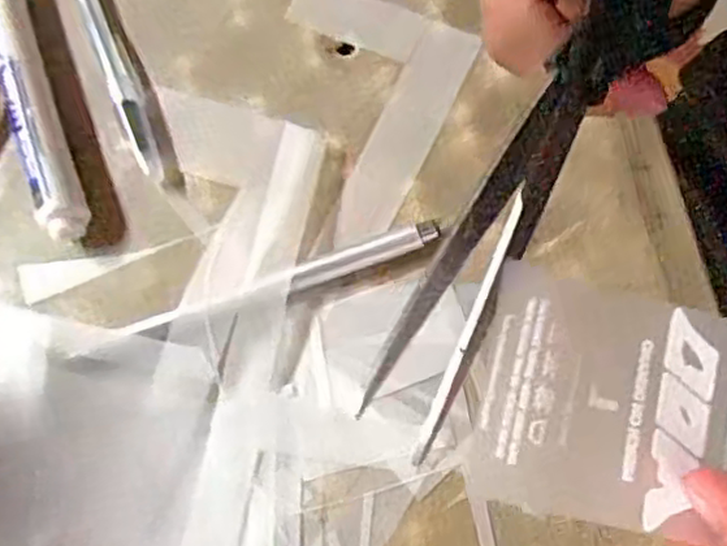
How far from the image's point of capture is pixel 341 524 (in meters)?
0.226

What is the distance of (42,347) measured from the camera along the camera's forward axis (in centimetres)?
24.9

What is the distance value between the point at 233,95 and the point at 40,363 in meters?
0.111

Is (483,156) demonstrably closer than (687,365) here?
No

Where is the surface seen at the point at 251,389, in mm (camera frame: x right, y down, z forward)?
(-35, 37, 244)

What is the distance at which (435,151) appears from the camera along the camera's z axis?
263mm

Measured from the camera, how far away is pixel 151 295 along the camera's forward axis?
26.6 centimetres

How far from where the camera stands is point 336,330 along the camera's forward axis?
0.811 ft

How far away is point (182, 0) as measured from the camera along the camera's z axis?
0.992 feet

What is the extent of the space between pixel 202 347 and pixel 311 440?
0.151ft

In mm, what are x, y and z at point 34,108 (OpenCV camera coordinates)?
(-107, -53, 278)

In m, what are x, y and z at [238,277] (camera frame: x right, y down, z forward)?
(-0.039, 0.002, 0.254)

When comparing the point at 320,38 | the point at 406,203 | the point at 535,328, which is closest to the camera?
the point at 535,328

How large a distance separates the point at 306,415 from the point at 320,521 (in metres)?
0.033

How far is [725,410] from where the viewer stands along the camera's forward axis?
0.149m

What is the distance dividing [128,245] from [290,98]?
2.97 inches

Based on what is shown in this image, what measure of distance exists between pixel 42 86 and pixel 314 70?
91mm

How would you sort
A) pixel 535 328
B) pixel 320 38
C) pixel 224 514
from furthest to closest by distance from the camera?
1. pixel 320 38
2. pixel 224 514
3. pixel 535 328

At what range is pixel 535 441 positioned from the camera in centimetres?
14.4

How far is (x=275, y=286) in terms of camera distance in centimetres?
25.0

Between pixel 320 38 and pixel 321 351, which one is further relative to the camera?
pixel 320 38

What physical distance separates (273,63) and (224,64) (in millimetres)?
18
